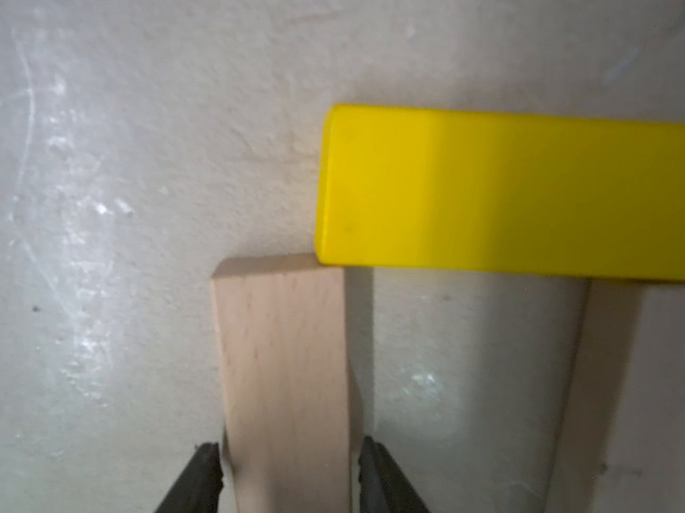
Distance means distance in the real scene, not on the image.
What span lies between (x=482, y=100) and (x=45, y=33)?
0.315 ft

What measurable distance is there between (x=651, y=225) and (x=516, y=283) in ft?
0.090

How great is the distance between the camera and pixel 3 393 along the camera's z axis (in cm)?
8.1

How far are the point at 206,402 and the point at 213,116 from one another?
6.9cm

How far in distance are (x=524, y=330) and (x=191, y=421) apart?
0.094m

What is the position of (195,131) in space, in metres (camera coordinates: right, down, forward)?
(-0.033, -0.026, 0.077)

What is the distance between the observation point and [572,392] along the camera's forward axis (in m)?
0.108

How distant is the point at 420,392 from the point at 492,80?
7.4 cm

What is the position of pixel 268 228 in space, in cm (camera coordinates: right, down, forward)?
(-1.8, -0.6, 8.5)

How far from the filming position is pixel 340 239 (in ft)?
0.244

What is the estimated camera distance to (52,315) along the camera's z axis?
0.079 metres

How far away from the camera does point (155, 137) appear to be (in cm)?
7.6

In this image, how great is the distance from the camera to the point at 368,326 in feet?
0.310

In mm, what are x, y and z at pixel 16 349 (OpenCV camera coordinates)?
(-84, 22, 79)

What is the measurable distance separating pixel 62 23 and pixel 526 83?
101 mm

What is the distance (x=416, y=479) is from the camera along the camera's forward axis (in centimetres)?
10.8

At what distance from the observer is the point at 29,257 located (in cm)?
7.6

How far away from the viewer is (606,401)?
9.9 centimetres

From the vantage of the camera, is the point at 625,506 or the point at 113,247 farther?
the point at 625,506

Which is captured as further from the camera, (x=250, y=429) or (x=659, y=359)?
(x=659, y=359)

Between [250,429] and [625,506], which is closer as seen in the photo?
[250,429]
